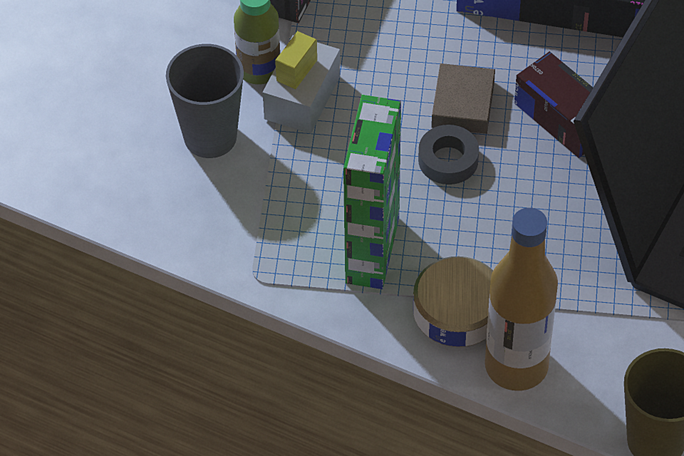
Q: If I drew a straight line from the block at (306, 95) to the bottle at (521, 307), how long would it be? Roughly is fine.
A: approximately 0.4 meters
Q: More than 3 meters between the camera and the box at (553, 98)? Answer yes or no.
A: no
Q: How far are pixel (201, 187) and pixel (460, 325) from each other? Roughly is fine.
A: approximately 0.3 meters
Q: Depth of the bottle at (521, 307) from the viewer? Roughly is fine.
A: approximately 2.2 meters
